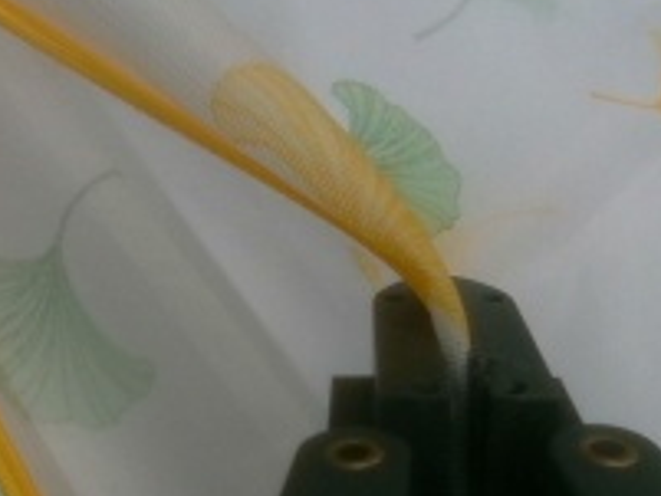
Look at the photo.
[INFO] point (113,133) depth: 17.7 cm.
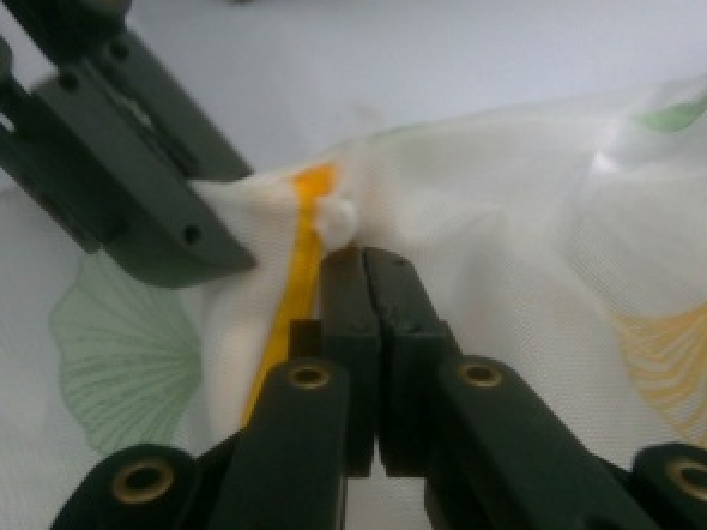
[INFO] point (617,75) depth: 21.3 cm.
